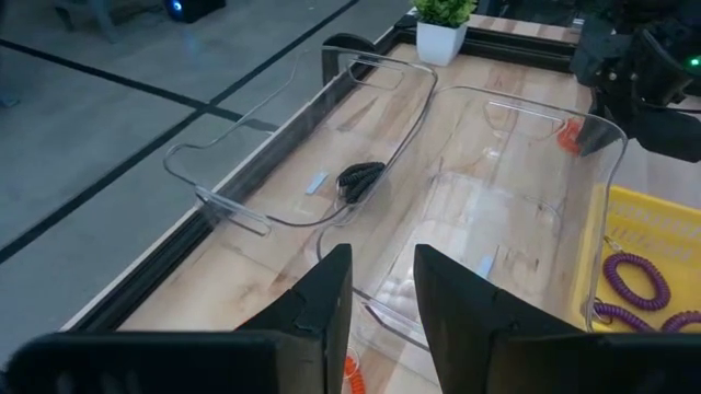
To bring the orange-red spring keychain at pixel (356,377) to the purple coil at pixel (653,304), should the robot move it toward the left or the right side of the image?
A. left B. right

B. right

To put the purple coil at pixel (653,304) at the orange-red spring keychain at pixel (356,377), which way in the frame must it move? Choose up or down.
A. down B. up

A. down

